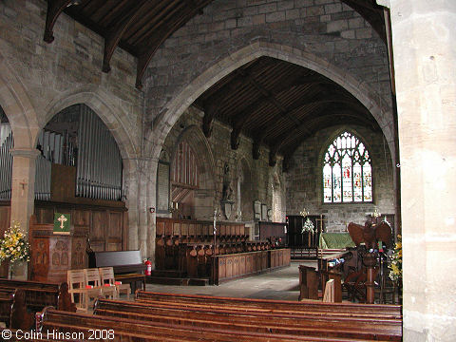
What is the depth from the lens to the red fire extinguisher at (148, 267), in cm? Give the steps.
Edge pixels: (148, 258), (148, 276)
Actual size across the line of sight ≈ 35.3 cm
Size in the image = 276 − 258 = 18 px
Focal length ≈ 460 px
Distance = focal length × actual size / size in the image = 460 × 35.3 / 18 = 902.1 cm
